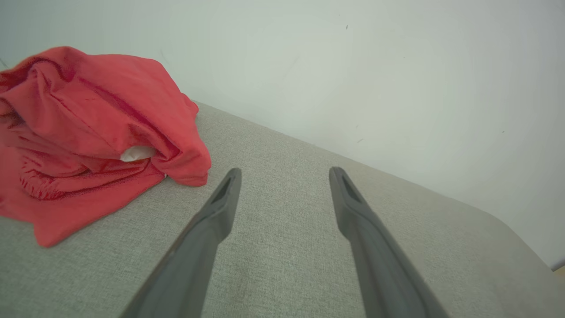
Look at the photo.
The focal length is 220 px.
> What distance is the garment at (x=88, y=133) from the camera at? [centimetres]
Looks like 15 centimetres.
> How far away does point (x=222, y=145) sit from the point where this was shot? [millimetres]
Its depth is about 328 millimetres.
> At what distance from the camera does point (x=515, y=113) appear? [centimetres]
I'd estimate 57 centimetres.
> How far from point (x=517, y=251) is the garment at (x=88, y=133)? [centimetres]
Around 74 centimetres, point to point.
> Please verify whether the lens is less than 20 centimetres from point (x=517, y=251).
no
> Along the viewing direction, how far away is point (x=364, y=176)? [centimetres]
Close to 42 centimetres.
